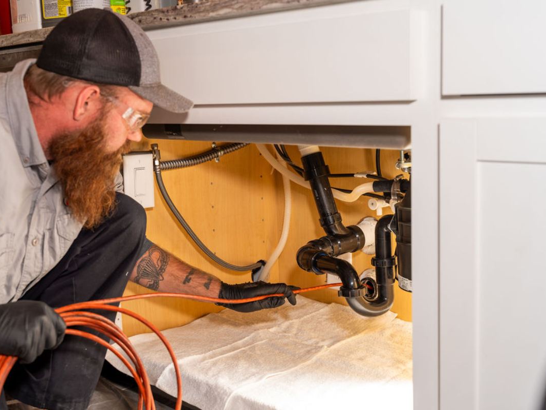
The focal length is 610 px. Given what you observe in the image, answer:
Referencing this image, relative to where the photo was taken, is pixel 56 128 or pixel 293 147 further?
pixel 293 147

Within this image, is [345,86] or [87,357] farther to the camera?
[87,357]

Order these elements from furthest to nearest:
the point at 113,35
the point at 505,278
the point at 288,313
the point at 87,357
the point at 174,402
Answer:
the point at 288,313 → the point at 174,402 → the point at 87,357 → the point at 113,35 → the point at 505,278

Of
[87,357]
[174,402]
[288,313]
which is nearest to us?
[87,357]

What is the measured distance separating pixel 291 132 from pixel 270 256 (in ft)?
2.86

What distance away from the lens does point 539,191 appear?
2.18 feet

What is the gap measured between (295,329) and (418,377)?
765mm

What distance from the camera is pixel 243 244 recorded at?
1784 mm

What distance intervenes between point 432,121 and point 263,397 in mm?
667

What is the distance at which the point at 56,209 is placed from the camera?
102cm

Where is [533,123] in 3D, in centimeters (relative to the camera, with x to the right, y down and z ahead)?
(28, -9, 65)

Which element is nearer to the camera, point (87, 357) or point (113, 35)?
point (113, 35)

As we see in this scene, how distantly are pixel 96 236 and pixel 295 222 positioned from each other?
72cm

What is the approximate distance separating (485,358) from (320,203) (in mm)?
695

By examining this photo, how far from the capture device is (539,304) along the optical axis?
0.68 meters

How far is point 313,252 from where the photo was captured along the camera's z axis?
1294 mm

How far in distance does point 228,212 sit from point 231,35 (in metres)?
0.87

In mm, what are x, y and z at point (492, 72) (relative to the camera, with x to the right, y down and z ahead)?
(242, -146, 674)

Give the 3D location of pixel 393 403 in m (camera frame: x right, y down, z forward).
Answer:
(0.22, 0.37, 1.14)

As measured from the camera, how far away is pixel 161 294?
106cm

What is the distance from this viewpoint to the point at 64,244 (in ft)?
3.44

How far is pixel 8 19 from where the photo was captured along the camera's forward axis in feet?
4.95

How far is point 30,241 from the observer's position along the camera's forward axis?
98 centimetres
